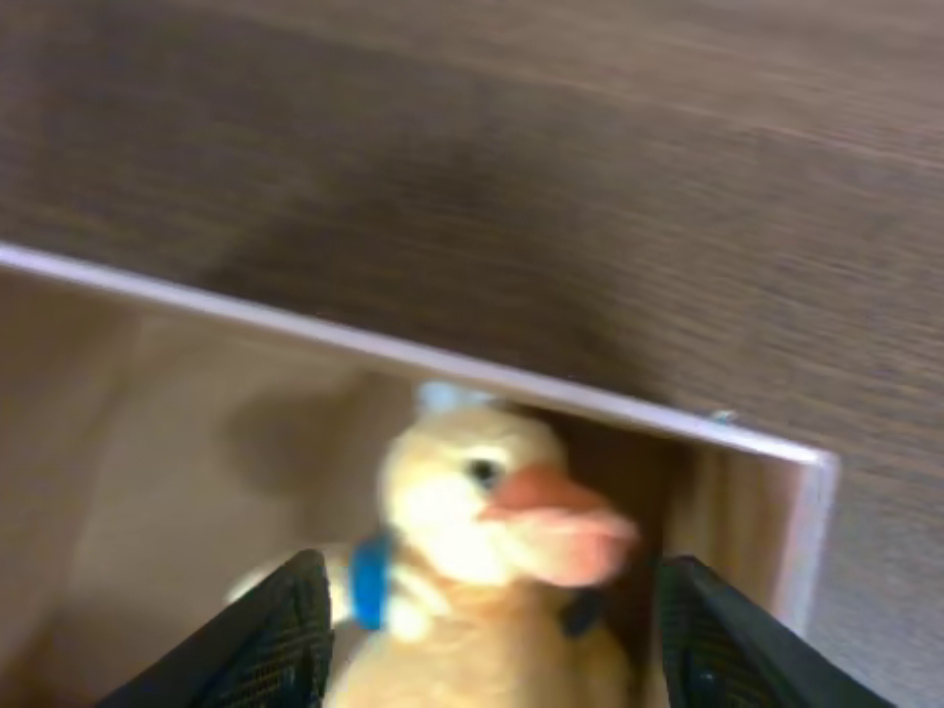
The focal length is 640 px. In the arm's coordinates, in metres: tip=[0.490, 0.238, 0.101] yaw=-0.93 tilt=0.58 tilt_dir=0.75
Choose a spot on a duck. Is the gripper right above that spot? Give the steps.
Duck: pixel (469, 531)
Spot straight below the gripper: (514, 538)
Error right in the image ≈ -0.011 m
Error up in the image ≈ 0.001 m
Image right, in the arm's axes = (cos(yaw), sin(yaw)) = (cos(-0.93), sin(-0.93)) = (0.598, -0.802)
Image up, in the arm's axes = (-sin(yaw), cos(yaw)) = (0.802, 0.598)
Move = error right · image right + error up · image up = -0.011 · (0.598, -0.802) + 0.001 · (0.802, 0.598) = (-0.006, 0.009) m
Target = tip + move = (0.490, 0.238) + (-0.006, 0.009) = (0.484, 0.247) m
Length of the move = √((-0.006)² + 0.009²) = 0.011 m
Lined up (within 0.02 m)? 0.011 < 0.02, so yes
